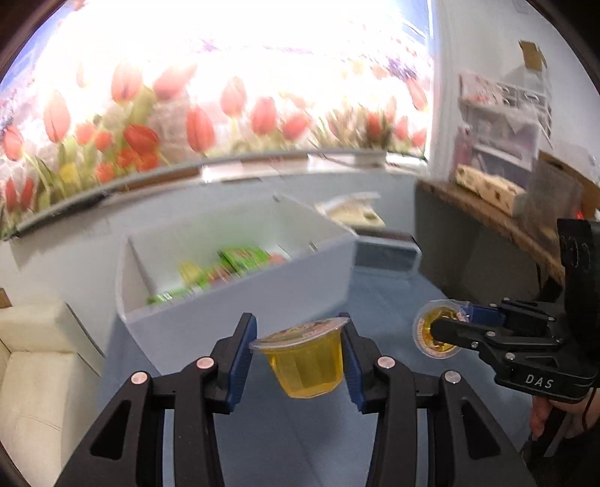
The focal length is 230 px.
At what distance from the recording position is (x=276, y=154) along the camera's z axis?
0.504 metres

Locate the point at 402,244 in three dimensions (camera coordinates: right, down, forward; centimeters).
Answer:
(18.7, -2.5, 37.7)

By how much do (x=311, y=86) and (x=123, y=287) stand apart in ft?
1.787

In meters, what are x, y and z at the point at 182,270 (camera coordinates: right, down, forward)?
(-0.201, 0.020, 0.375)

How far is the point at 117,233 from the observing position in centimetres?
45.3

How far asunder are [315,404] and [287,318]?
0.114m

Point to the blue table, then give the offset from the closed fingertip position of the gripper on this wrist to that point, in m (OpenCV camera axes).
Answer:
(375, 300), offset (0.129, 0.032, 0.227)

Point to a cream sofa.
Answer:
(33, 374)

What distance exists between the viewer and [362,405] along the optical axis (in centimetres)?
6.8

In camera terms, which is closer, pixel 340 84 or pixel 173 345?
pixel 173 345

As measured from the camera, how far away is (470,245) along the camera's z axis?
3.365 feet

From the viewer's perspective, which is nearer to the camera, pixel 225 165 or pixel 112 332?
pixel 112 332

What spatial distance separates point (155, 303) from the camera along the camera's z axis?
0.315 metres

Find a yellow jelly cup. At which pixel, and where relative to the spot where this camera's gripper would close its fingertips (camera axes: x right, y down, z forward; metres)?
[305,361], offset (0.005, 0.016, -0.024)

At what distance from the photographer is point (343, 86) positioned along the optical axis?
0.456m

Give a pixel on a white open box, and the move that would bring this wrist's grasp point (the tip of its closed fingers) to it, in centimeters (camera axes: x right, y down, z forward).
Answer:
[240,300], offset (-5.5, 0.6, 9.3)

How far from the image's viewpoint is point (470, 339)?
11.8 cm

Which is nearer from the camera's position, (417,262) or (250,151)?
(417,262)

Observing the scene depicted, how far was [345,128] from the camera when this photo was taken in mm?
533

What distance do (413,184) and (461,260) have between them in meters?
0.723

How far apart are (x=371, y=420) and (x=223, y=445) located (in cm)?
15.8

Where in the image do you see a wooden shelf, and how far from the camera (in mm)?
(487, 213), 447 mm
